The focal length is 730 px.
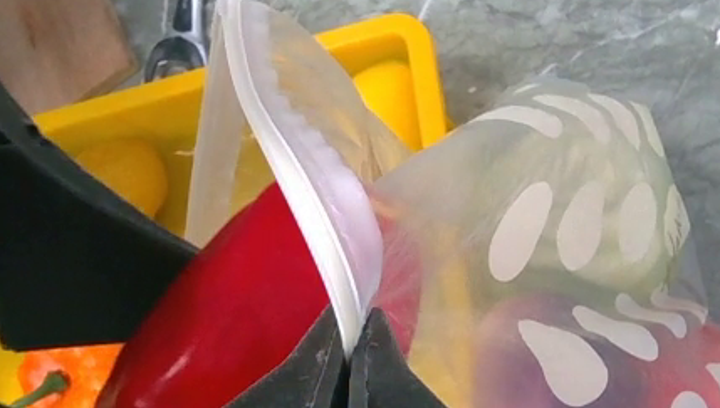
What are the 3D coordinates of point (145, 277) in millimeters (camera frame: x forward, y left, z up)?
(207, 60, -21)

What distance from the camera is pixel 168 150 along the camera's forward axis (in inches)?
17.96

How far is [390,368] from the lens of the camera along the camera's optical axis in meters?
0.104

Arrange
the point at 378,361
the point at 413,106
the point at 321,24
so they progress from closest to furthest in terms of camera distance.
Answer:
1. the point at 378,361
2. the point at 413,106
3. the point at 321,24

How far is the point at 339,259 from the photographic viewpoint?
133 millimetres

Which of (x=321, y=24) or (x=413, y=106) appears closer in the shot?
(x=413, y=106)

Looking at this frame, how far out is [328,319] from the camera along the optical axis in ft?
0.433

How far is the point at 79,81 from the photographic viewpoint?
1.605 ft

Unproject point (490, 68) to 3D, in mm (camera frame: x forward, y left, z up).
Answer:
(407, -73, 76)

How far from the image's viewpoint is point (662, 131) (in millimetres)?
371

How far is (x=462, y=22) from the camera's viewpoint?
0.417 m

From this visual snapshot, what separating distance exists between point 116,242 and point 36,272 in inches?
0.98

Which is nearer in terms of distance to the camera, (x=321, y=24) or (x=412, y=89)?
(x=412, y=89)

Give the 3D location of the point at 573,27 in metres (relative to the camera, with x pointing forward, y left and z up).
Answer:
(0.395, -0.116, 0.096)

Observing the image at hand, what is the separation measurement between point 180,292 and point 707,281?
0.272 m

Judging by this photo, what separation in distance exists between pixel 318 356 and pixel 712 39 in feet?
1.107

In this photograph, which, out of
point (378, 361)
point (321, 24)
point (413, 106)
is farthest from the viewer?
point (321, 24)

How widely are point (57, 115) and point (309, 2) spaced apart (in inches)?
6.43

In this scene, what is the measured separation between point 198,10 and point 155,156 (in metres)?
0.105

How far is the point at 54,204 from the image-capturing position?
19.4 cm

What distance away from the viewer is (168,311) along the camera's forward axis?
0.194 m

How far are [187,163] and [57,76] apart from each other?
0.120m
